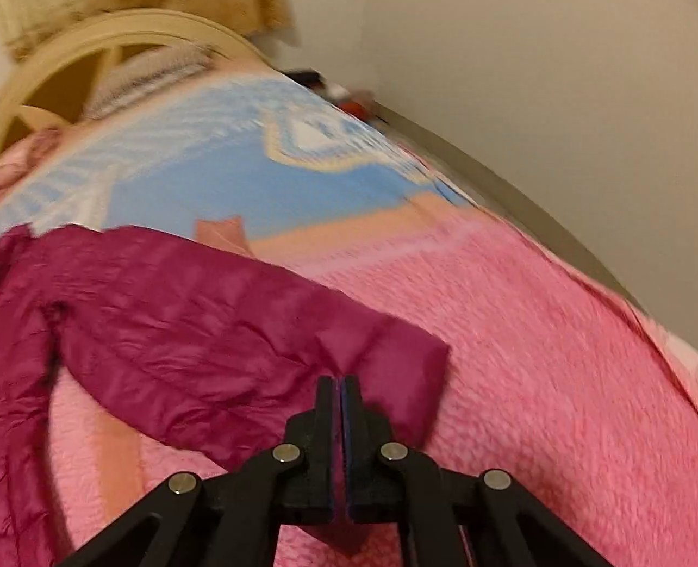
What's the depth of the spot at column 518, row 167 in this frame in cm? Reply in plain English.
The spot at column 518, row 167 has a depth from the camera of 104.7 cm.

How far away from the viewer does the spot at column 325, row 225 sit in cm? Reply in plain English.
The z-distance from the camera to the spot at column 325, row 225 is 28.4 cm.

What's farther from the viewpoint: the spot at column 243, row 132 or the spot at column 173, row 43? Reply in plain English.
Comparing how far the spot at column 243, row 132 and the spot at column 173, row 43 are from the camera, the farther is the spot at column 173, row 43.

